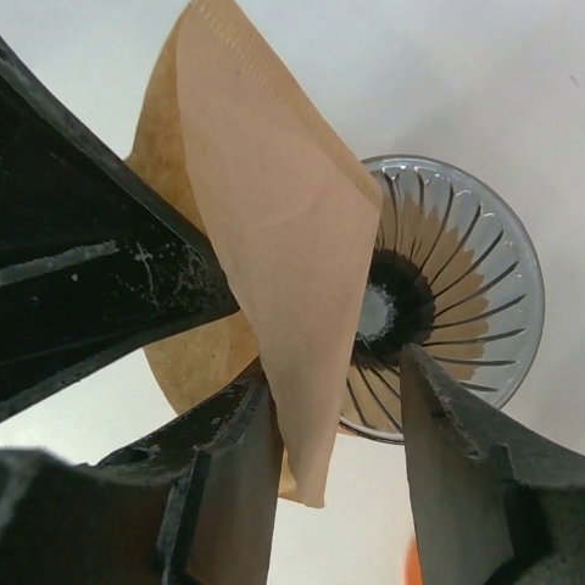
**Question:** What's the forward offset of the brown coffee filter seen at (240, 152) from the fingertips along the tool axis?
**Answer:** 20 mm.

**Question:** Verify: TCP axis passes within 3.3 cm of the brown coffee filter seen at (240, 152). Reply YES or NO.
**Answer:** NO.

